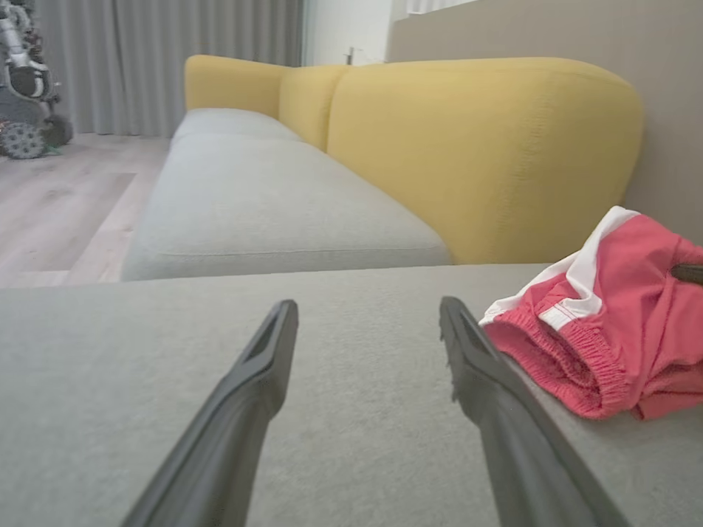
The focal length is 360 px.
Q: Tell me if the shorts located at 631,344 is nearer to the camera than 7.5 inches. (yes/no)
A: No
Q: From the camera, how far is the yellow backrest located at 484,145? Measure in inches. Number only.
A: 26.1
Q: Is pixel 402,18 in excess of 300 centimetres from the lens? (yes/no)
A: No
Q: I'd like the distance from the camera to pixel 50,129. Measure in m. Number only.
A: 2.307
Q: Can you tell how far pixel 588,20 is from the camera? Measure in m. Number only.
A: 0.782
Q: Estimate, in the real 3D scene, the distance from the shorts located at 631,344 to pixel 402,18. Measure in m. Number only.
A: 1.806
